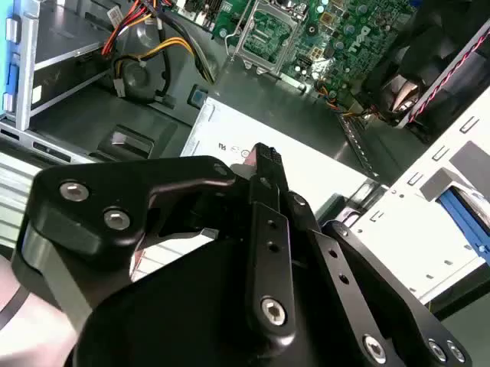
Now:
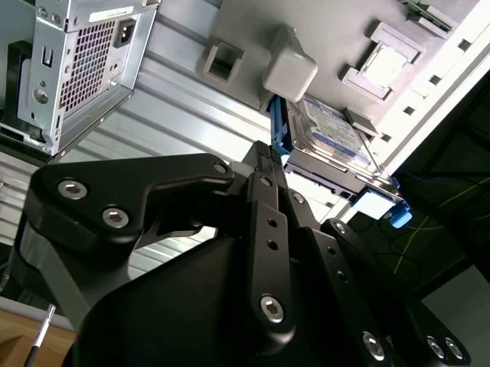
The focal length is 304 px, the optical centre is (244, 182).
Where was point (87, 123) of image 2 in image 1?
hidden
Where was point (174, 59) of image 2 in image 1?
hidden
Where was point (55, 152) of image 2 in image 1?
hidden
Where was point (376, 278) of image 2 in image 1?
on the gripper
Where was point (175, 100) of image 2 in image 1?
hidden
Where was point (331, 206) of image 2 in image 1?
[451, 264]
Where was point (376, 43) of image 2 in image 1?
out of view
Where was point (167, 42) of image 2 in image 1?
hidden
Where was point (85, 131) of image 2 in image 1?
hidden
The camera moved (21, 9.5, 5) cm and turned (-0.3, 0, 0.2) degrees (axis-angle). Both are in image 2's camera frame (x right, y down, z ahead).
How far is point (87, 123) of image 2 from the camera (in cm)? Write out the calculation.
Same point in image 1: hidden, so can't triangulate
Depth by eye ≈ 26.3 cm
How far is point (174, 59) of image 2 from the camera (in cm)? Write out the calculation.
Same point in image 1: hidden, so can't triangulate
Depth by eye ≈ 33.4 cm
